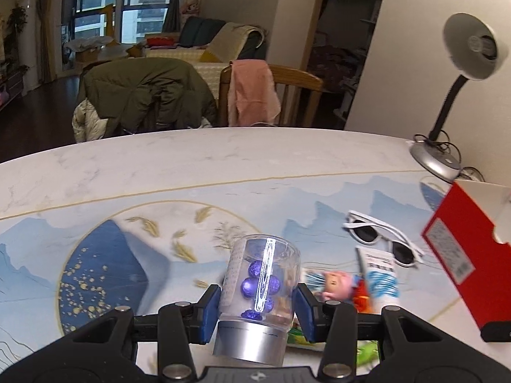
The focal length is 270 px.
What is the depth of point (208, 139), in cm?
49.4
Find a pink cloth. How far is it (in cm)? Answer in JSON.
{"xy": [253, 100], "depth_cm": 104.2}
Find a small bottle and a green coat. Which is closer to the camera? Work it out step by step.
Small bottle: pixel (255, 320), depth ~ 12.3 cm
Green coat: pixel (141, 95), depth ~ 97.3 cm
Depths: 12.3 < 97.3
Answer: small bottle
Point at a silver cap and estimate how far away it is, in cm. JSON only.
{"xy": [242, 340], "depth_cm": 11.9}
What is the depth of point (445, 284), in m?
0.319
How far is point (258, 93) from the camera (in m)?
1.035
